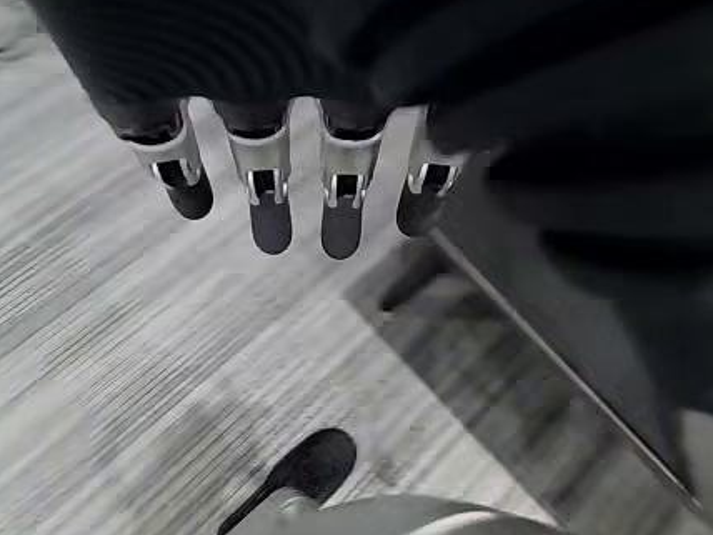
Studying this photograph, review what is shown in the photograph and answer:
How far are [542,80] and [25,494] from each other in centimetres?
63.3

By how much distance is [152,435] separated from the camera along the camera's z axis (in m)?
0.550

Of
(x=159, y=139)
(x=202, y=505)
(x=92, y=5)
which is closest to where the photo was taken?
(x=92, y=5)

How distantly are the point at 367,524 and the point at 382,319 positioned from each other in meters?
0.390

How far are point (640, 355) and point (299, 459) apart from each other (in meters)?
0.511

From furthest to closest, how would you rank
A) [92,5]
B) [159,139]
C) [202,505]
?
[202,505] > [159,139] > [92,5]

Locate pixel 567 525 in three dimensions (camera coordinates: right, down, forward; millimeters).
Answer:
(242, 300, 605)

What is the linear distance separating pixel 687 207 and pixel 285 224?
0.406ft

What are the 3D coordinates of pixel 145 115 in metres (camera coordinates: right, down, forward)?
(-0.045, -0.032, 0.109)

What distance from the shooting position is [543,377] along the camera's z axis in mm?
659

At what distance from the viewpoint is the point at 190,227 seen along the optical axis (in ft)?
2.097

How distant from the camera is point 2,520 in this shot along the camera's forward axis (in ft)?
1.625

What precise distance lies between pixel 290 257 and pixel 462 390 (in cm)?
26.6

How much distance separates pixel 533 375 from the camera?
65.7 centimetres

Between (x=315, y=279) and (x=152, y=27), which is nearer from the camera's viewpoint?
(x=152, y=27)

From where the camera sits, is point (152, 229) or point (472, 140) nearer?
point (472, 140)

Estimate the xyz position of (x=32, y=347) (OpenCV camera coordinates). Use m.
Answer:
(-0.366, 0.090, 0.557)

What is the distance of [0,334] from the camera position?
55.6 centimetres

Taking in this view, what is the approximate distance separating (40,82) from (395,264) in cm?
51.4

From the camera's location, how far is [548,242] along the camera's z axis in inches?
3.95

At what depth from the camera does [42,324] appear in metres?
0.568

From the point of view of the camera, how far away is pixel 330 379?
1.992ft

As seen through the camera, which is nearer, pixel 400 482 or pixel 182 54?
pixel 182 54
